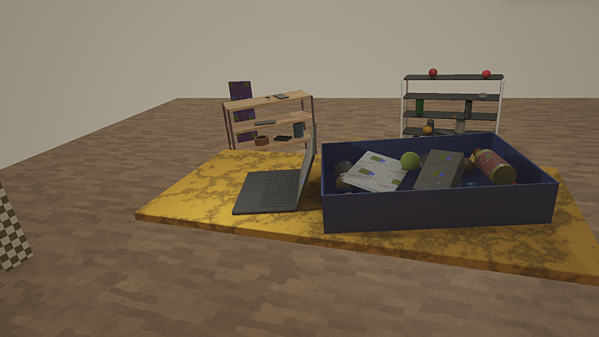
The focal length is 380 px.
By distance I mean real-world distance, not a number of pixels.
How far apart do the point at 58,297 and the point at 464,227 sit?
2252 mm

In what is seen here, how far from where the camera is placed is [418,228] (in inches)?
40.59

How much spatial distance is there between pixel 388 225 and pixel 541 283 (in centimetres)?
143.5

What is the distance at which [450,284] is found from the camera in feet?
6.590

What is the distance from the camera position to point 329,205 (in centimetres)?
101.7

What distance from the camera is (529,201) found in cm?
98.1

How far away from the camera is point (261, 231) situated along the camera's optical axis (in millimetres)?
1104

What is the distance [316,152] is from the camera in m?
2.866

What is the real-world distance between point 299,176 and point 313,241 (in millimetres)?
356

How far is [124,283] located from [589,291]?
8.234 ft

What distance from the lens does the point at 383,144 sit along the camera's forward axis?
1.356m

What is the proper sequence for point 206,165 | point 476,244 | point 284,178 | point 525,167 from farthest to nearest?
point 206,165
point 284,178
point 525,167
point 476,244

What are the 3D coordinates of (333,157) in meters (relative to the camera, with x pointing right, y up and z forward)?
(0.126, 0.040, 1.386)

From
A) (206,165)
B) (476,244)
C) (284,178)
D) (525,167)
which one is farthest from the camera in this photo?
(206,165)

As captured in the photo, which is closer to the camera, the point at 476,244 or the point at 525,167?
the point at 476,244

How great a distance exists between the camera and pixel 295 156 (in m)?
1.602

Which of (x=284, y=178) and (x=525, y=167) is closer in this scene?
(x=525, y=167)

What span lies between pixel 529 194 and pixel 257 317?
1415mm

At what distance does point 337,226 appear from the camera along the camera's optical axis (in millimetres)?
1042

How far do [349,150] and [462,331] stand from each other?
1.047 metres

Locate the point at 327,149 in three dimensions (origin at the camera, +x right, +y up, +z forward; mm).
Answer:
(100, 69, 1374)

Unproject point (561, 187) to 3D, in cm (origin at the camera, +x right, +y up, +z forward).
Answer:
(80.6, -5.9, 117.0)

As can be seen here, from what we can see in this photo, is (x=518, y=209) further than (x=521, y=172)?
No
